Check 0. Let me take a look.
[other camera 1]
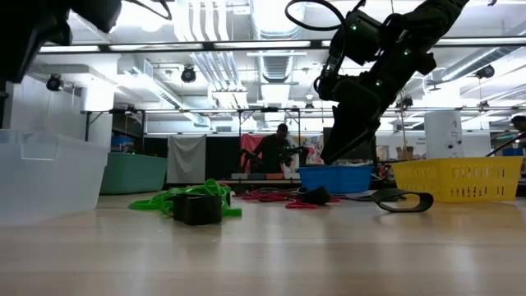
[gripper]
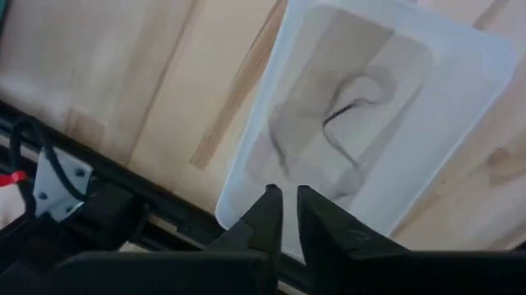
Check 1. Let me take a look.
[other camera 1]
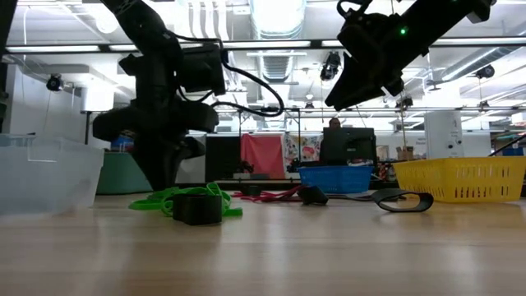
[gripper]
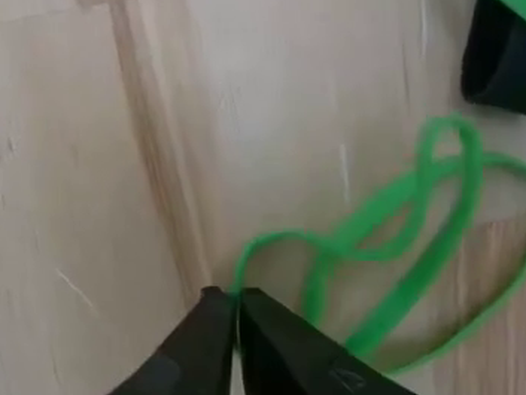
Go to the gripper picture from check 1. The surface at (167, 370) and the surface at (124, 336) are 5 centimetres apart.
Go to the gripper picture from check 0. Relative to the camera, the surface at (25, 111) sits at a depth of 26 centimetres.
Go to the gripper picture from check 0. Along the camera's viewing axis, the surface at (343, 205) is 26 centimetres out.
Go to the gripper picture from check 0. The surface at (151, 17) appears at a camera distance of 21 centimetres.
